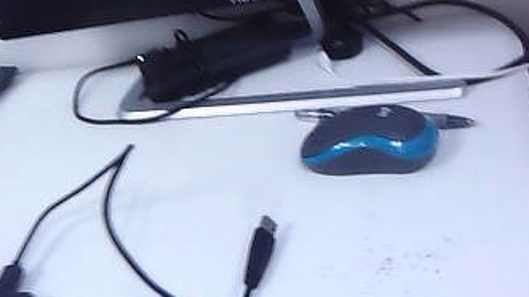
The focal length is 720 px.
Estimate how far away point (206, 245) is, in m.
0.498
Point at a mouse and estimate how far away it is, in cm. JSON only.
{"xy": [368, 142], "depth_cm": 50.2}
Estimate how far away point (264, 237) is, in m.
0.471
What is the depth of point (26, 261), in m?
0.540
